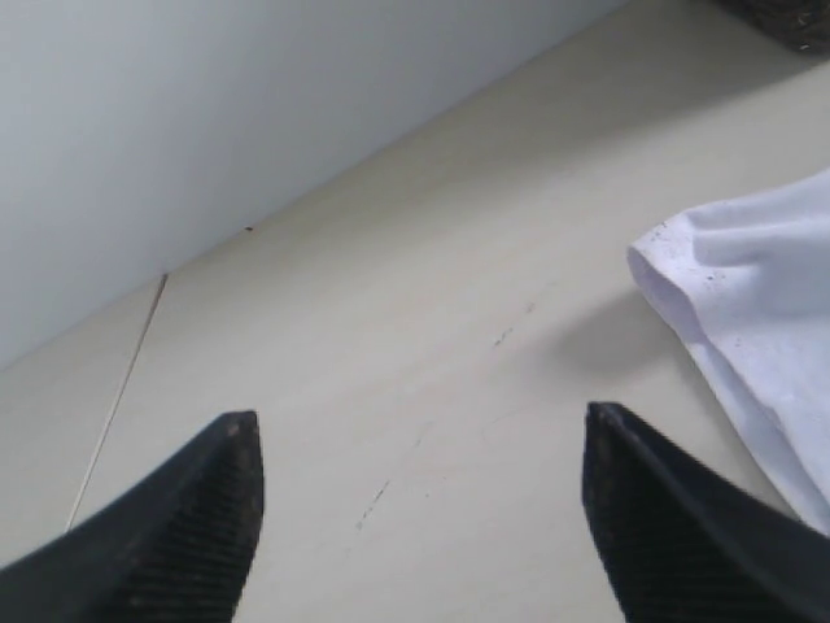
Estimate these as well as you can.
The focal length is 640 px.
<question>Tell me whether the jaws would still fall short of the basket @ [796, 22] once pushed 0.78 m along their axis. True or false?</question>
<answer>false</answer>
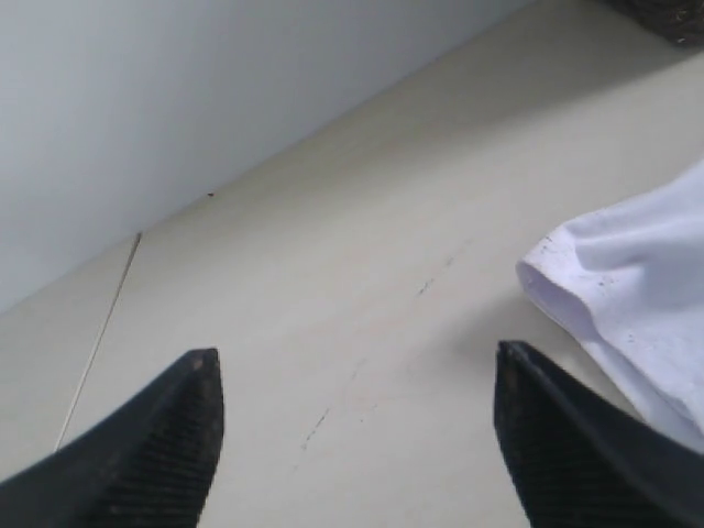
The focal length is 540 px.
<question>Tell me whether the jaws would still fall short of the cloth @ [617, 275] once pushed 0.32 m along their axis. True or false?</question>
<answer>false</answer>
